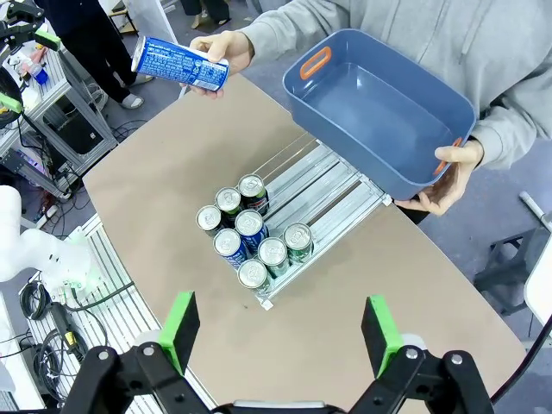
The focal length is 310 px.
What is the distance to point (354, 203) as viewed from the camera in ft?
2.31

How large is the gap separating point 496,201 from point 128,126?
99.53 inches

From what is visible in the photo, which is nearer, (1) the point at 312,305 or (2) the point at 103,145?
(1) the point at 312,305

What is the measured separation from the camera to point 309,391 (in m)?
0.57

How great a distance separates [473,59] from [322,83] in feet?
0.94

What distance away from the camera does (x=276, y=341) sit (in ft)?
2.02

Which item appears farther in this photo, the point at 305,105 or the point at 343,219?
the point at 343,219

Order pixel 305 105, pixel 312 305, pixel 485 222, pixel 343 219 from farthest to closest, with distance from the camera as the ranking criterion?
1. pixel 485 222
2. pixel 343 219
3. pixel 312 305
4. pixel 305 105

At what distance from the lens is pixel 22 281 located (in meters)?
1.57

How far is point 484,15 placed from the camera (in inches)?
13.04

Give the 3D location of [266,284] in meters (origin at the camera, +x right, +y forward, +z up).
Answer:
(-0.017, 0.545, -0.126)

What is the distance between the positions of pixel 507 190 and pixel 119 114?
109.75 inches

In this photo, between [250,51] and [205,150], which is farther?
[205,150]

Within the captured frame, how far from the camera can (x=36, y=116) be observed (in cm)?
126.0

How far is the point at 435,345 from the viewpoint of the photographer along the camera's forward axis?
1.866 feet

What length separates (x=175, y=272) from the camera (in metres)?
0.70

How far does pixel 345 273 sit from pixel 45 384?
983mm

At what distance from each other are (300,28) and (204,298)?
599mm

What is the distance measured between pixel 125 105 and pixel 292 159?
1866mm

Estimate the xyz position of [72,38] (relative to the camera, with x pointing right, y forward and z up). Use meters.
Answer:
(-1.209, 1.354, 1.046)

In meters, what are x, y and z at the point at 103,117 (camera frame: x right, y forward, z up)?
(-1.354, 2.100, 0.753)

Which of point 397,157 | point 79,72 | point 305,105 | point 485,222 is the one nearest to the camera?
point 305,105

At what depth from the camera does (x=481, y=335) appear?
55.8cm
